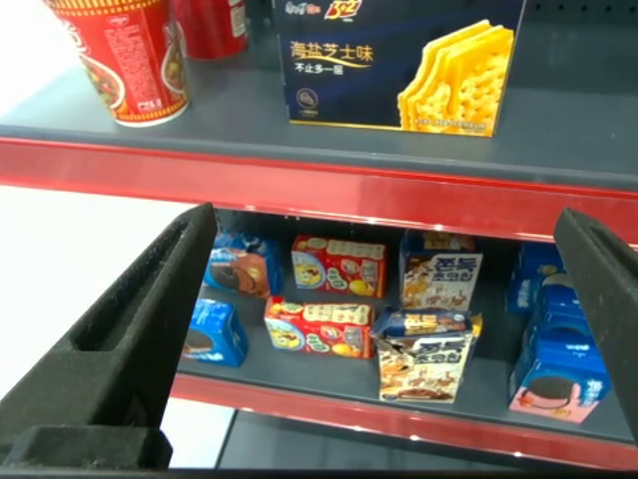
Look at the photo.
d(the surface at (209, 127), the surface at (440, 65)) (centimetres) = 19.9
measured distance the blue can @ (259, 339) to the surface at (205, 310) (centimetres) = not in view
the surface at (295, 290) z distance from camera (centimetres) = 77.2
pixel of the dark box = (398, 60)
